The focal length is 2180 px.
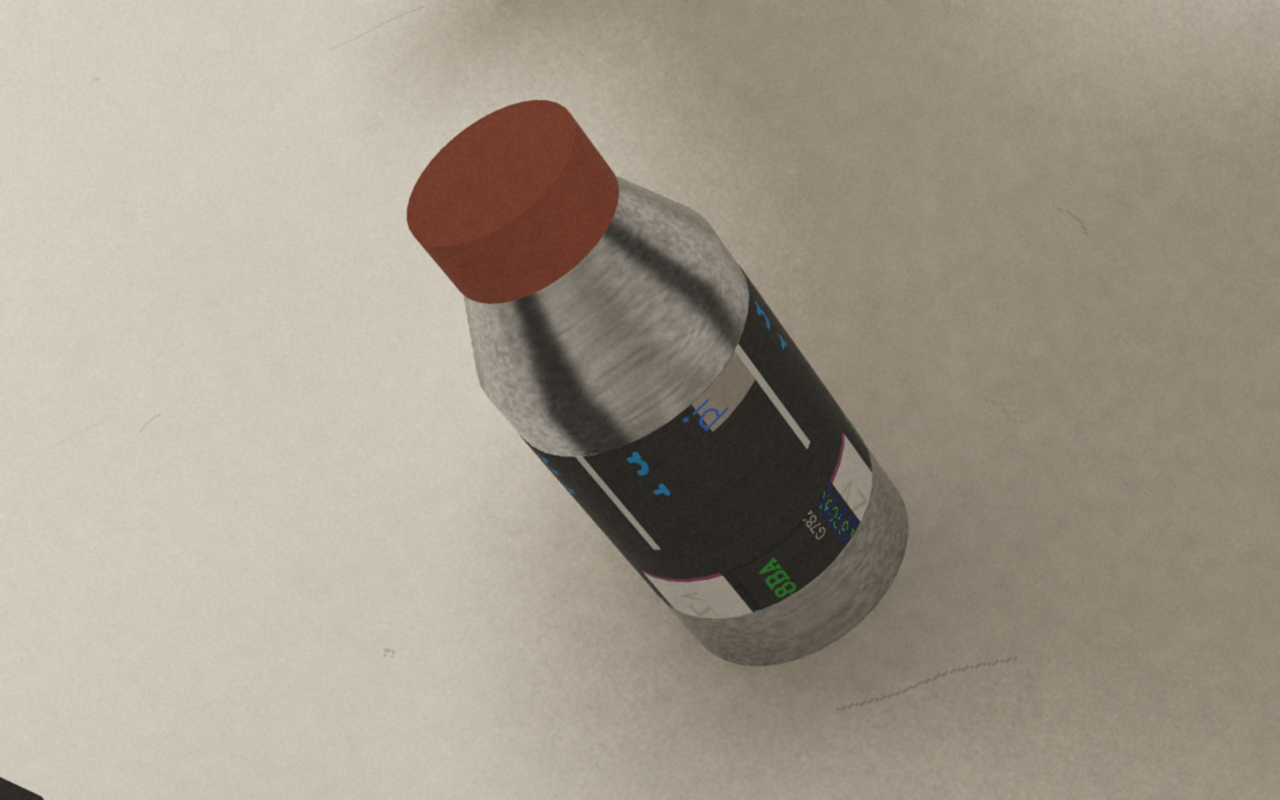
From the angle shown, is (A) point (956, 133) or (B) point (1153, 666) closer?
(B) point (1153, 666)

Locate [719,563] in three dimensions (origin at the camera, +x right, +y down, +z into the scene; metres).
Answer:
(0.013, 0.027, 0.356)

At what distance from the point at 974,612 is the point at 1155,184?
0.314ft

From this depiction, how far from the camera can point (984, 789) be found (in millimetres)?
337

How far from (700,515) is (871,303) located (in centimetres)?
9.1

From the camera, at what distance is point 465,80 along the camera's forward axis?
56.0 cm

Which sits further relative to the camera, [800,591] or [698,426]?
[800,591]

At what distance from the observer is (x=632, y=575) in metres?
0.408

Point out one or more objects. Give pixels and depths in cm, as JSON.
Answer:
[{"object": "bottle", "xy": [659, 388], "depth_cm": 33.1}]

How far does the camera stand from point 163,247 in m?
0.585

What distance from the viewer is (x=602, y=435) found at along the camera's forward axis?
13.19 inches

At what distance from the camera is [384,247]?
528 mm

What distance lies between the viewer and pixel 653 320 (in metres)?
0.328

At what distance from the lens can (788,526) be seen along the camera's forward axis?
1.163 feet

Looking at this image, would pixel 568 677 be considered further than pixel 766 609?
Yes

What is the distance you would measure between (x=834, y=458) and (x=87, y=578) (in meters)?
0.216

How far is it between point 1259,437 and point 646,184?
176mm

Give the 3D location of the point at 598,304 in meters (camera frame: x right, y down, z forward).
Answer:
(-0.006, -0.014, 0.326)
